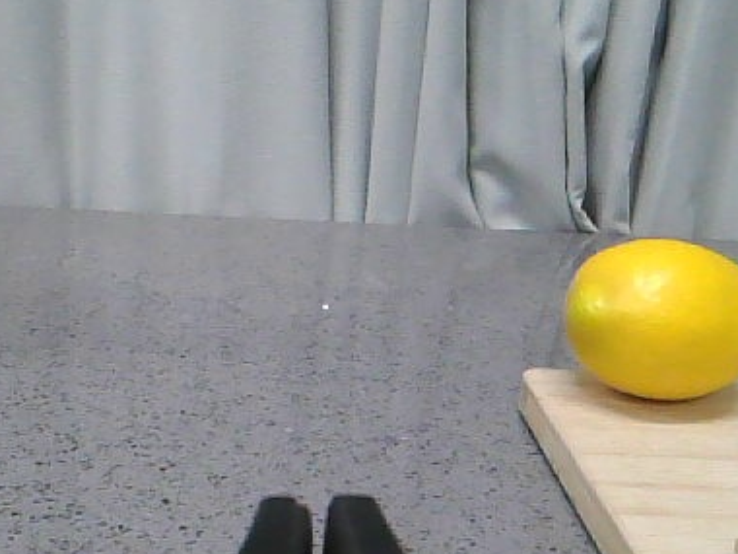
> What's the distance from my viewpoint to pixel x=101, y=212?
70.4 centimetres.
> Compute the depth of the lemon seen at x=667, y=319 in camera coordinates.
36.2 centimetres.
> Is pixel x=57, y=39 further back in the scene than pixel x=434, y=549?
Yes.
